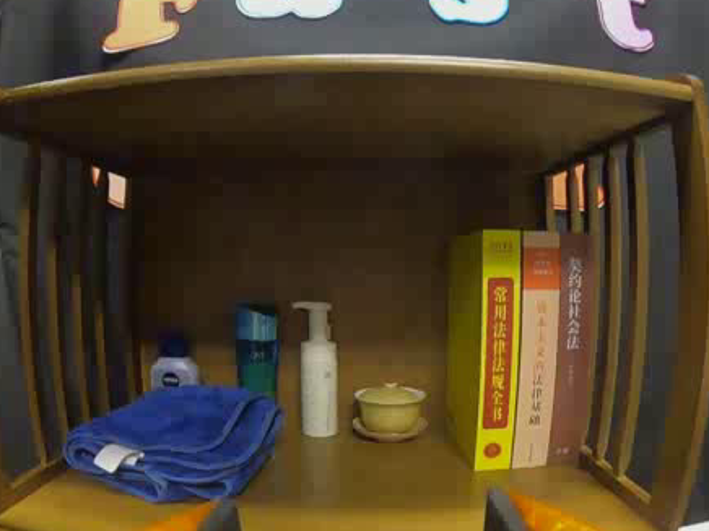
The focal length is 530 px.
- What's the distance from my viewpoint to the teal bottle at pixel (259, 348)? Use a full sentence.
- The distance between the lens and the teal bottle at pixel (259, 348) is 63.1 cm.
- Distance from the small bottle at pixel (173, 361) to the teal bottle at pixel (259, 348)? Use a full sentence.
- Taking depth into account, the teal bottle at pixel (259, 348) and the small bottle at pixel (173, 361) are 12.0 cm apart.
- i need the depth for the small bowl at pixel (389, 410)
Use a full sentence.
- The range from the camera to the small bowl at pixel (389, 410) is 59.1 cm.
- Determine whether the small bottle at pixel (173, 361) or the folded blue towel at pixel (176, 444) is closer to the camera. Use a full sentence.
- For the small bottle at pixel (173, 361) versus the folded blue towel at pixel (176, 444), closer to the camera is the folded blue towel.
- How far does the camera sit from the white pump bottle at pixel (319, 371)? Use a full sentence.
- The z-distance from the camera to the white pump bottle at pixel (319, 371) is 64.2 cm.
